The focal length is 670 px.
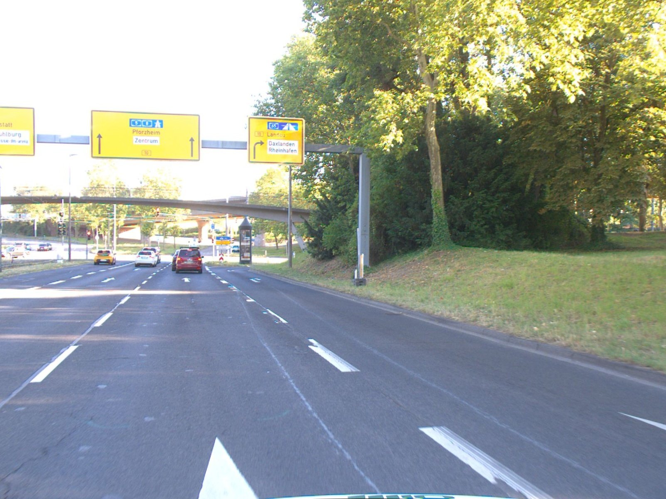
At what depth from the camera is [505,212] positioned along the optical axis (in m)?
30.2

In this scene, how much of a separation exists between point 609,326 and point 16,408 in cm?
935

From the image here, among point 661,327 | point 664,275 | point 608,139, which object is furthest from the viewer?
point 608,139

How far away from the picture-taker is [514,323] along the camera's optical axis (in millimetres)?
12938

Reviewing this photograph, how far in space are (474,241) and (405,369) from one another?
71.8ft

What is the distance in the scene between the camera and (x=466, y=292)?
18979 mm

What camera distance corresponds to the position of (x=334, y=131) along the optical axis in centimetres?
5121

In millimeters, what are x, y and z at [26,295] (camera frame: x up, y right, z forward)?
(-1498, -10559, 23775)

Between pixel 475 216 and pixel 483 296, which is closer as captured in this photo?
pixel 483 296

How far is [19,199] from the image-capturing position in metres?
71.3

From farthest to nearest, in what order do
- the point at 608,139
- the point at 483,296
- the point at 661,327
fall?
the point at 608,139 > the point at 483,296 > the point at 661,327

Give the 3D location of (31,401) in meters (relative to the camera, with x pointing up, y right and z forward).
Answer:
(-1.49, -3.09, 7.07)

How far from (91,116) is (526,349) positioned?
76.1 feet

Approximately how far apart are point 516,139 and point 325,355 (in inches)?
1037

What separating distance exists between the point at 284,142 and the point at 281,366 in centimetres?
2183

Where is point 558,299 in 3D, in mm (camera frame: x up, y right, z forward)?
(-1061, 5022, 14725)

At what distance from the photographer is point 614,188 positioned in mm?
25834

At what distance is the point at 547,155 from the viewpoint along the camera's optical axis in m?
34.3

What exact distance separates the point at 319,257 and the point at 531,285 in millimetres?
28249

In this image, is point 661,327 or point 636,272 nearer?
point 661,327

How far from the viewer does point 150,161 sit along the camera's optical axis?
31.2 metres

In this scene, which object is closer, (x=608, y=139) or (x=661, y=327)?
(x=661, y=327)

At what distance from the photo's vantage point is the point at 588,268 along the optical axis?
18283 mm
